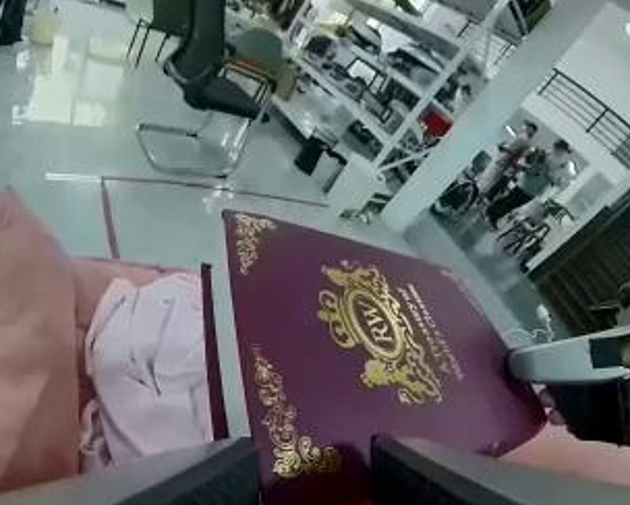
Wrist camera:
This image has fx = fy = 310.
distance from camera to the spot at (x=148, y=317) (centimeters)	43.1
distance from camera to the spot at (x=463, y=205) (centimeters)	276.7
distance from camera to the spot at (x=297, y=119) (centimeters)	298.7
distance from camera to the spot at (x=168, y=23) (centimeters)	226.8
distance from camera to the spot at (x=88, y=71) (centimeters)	204.0
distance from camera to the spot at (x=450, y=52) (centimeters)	211.2
